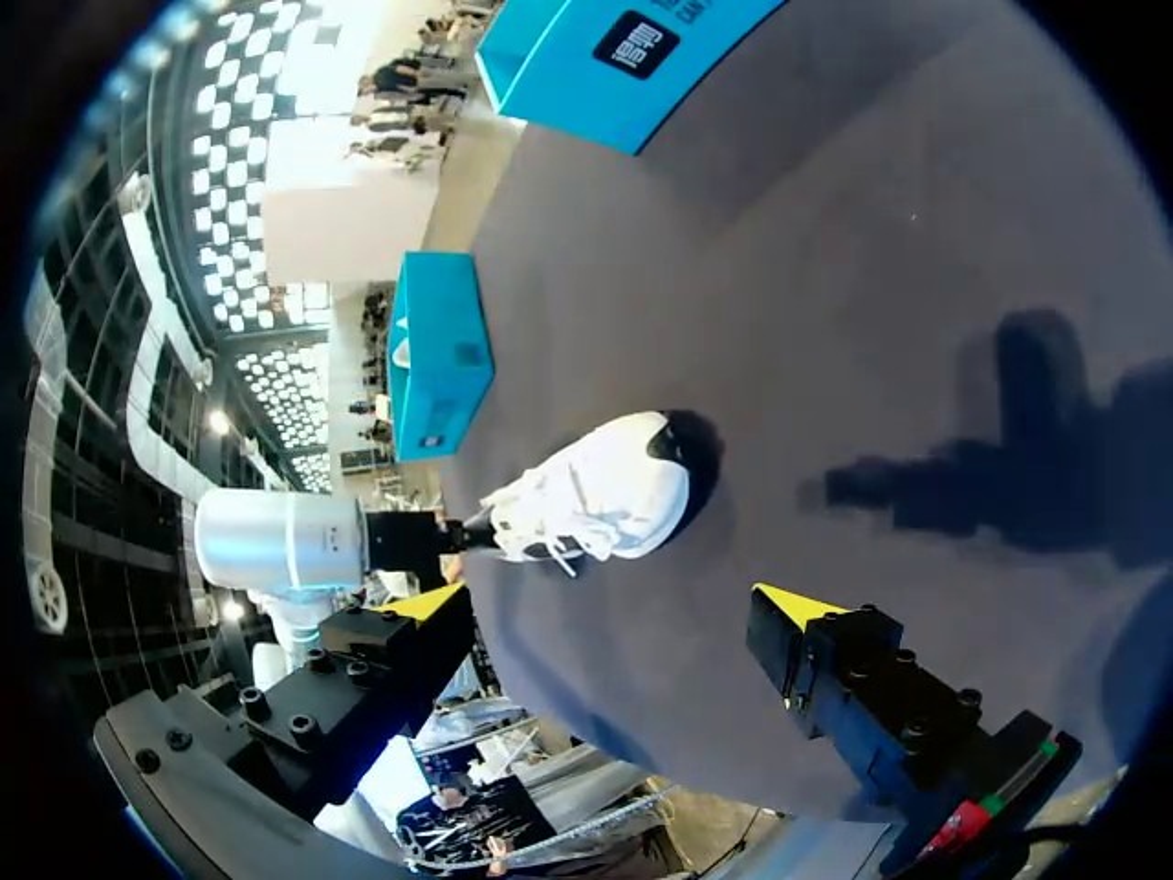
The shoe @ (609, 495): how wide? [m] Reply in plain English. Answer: Roughly 0.094 metres.
